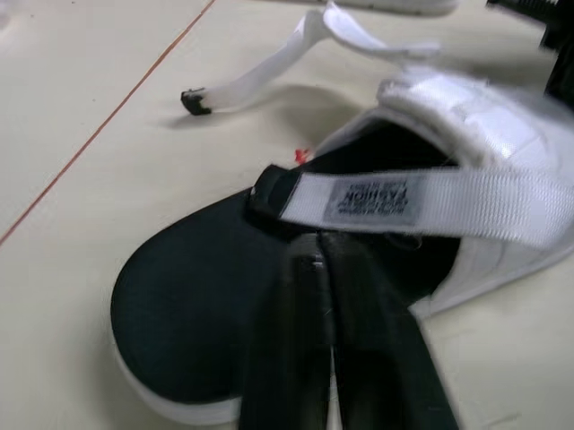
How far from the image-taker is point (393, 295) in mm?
67

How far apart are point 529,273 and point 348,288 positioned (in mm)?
113

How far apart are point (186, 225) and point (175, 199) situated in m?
0.02

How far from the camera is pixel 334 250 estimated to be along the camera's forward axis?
7.8cm

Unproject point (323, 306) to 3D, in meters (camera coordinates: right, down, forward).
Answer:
(0.006, 0.017, 0.064)

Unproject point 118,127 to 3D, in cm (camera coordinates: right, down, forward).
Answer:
(-10.2, -5.2, 21.0)

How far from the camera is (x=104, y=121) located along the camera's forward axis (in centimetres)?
21.4

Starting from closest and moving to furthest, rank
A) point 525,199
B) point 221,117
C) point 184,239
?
point 525,199
point 184,239
point 221,117

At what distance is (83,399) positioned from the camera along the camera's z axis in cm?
11.2

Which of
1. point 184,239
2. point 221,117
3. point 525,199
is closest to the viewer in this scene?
point 525,199

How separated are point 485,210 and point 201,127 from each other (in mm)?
159

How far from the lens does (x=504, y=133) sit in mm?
110

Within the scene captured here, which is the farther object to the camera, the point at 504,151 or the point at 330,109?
the point at 330,109

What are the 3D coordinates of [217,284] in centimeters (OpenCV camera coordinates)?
(-2.5, 2.4, 12.2)

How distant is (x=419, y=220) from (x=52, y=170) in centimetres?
19.1

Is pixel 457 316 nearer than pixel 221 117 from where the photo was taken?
Yes

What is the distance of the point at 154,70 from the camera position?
0.25 meters

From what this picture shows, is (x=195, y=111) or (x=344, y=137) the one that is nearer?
(x=344, y=137)

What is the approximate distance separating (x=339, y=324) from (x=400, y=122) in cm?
8.7

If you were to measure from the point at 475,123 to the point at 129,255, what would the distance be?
0.14 metres

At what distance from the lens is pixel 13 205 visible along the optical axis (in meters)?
0.18

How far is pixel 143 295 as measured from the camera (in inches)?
4.89

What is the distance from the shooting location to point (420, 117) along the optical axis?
0.388 feet
